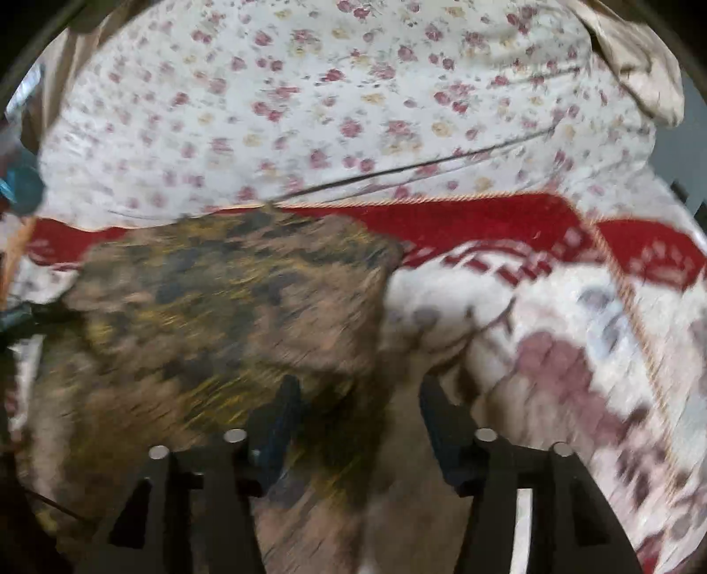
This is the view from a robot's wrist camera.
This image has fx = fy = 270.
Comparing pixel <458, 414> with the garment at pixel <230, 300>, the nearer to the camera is pixel <458, 414>.
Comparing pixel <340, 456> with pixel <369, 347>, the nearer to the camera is pixel <340, 456>.
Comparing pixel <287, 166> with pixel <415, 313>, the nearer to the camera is pixel <415, 313>.
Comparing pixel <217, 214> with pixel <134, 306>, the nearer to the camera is pixel <134, 306>.
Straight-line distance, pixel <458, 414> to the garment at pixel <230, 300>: 19.9cm.
